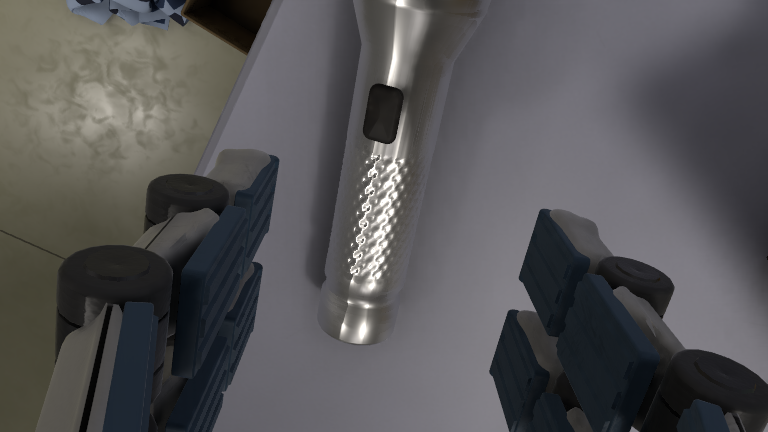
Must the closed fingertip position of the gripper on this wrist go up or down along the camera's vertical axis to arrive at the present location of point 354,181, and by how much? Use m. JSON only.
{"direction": "up", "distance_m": 0.032}

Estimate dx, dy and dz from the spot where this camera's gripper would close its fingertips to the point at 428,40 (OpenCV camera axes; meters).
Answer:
(0.011, -0.071, 0.045)

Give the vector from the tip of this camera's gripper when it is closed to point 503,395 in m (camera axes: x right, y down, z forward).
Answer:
(0.027, 0.023, 0.012)

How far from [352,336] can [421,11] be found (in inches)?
4.58

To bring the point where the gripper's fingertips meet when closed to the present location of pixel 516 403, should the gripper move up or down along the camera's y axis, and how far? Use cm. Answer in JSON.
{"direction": "down", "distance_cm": 2.2}

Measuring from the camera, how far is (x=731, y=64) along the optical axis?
9.17 inches

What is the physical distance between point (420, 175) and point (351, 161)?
23 mm

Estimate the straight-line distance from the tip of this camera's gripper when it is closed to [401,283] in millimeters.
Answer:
92

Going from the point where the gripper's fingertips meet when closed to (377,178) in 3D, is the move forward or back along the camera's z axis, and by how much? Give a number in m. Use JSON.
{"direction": "forward", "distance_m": 0.067}

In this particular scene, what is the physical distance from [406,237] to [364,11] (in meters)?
0.077

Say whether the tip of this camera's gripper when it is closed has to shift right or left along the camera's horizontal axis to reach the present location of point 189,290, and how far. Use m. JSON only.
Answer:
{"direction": "left", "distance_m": 0.030}

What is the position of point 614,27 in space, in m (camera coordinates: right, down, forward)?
(0.079, -0.065, 0.228)

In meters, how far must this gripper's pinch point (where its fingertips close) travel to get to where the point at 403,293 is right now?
0.120

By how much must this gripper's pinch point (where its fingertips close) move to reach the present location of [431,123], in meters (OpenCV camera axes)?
(0.013, -0.050, 0.063)

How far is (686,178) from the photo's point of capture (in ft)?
0.816

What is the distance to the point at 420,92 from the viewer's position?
20.3 centimetres

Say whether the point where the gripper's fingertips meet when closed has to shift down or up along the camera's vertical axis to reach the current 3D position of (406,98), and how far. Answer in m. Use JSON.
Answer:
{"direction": "up", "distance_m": 0.056}

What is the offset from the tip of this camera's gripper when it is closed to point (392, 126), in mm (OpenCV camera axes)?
(1, -48, 55)

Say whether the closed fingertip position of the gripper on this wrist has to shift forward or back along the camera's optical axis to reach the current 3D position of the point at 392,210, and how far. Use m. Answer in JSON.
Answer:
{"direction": "forward", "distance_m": 0.072}

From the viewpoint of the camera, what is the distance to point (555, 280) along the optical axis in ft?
0.460
